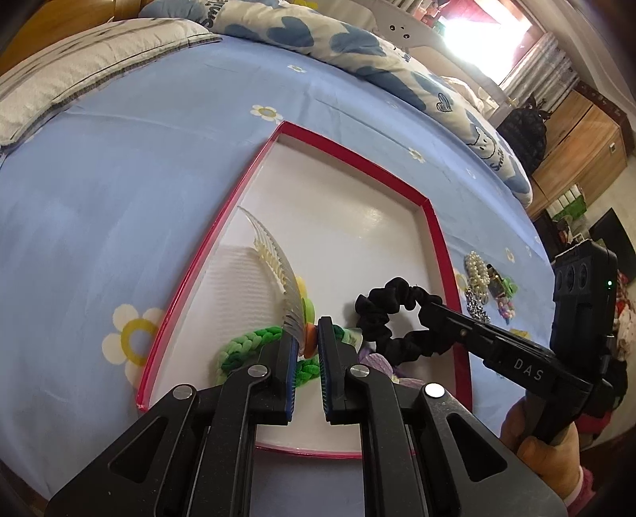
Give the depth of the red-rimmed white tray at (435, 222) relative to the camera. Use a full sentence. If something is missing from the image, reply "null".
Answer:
Along the camera's viewing axis, the red-rimmed white tray at (435, 222) is 26.8 cm out.
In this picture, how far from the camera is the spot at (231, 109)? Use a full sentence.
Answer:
The camera depth at the spot at (231, 109) is 26.1 cm.
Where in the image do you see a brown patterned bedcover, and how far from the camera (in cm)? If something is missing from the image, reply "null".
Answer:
null
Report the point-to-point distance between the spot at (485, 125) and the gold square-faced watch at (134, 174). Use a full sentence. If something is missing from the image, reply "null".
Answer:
null
